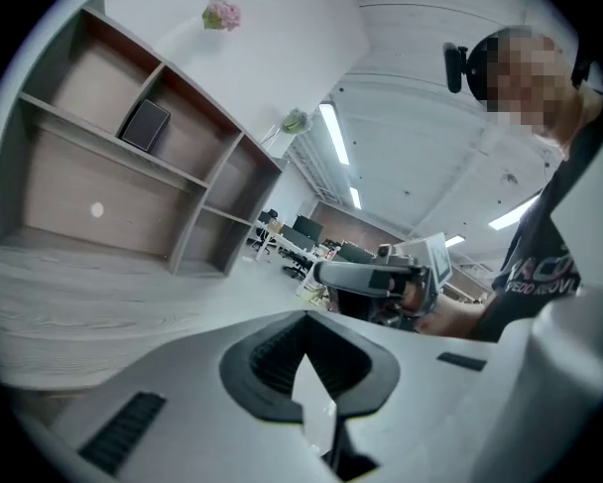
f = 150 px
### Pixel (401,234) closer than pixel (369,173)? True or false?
False.

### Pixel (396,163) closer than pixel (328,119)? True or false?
False.

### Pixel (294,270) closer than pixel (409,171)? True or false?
False.

